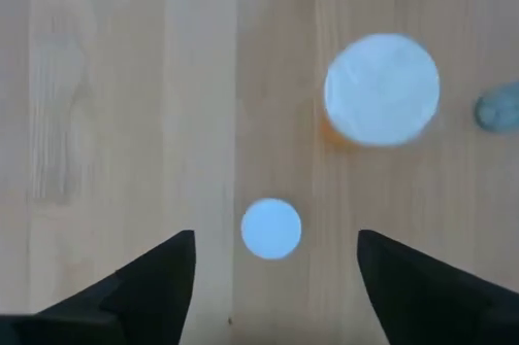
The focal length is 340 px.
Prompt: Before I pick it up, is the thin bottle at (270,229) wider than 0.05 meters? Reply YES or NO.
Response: NO.

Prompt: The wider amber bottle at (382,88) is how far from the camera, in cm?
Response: 13.1 centimeters.

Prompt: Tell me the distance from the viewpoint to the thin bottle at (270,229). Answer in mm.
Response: 143 millimeters.

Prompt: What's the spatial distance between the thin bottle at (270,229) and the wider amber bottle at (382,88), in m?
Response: 0.073 meters.

